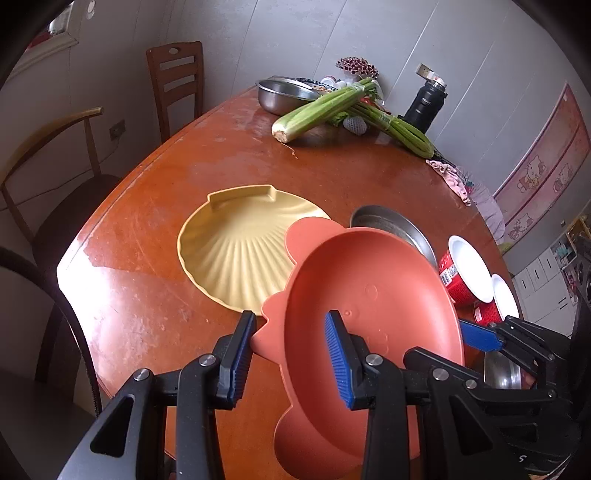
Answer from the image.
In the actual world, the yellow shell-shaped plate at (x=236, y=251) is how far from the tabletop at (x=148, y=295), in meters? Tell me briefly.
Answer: The yellow shell-shaped plate at (x=236, y=251) and the tabletop at (x=148, y=295) are 0.091 m apart.
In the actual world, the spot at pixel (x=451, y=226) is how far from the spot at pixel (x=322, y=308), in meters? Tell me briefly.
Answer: The spot at pixel (x=451, y=226) and the spot at pixel (x=322, y=308) are 0.427 m apart.
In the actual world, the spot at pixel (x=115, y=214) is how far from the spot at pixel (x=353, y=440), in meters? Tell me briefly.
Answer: The spot at pixel (x=115, y=214) and the spot at pixel (x=353, y=440) are 0.292 m apart.
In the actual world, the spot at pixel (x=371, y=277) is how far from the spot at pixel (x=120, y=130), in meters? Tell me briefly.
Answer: The spot at pixel (x=371, y=277) and the spot at pixel (x=120, y=130) are 1.255 m apart.
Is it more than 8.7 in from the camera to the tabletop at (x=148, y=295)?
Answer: no
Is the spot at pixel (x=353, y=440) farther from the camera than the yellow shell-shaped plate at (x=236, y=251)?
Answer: no
